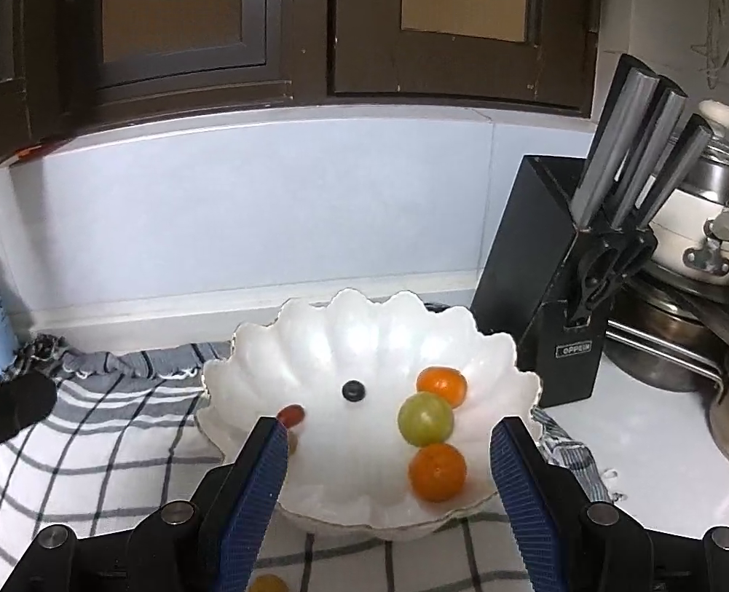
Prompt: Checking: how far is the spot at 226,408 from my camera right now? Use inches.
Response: 14.2

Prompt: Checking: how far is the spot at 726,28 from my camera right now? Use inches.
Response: 12.3

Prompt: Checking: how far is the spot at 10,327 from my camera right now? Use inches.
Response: 16.8

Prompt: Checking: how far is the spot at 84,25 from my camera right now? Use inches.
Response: 16.9

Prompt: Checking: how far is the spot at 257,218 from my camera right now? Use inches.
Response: 18.5

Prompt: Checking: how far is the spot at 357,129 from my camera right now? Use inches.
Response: 17.3

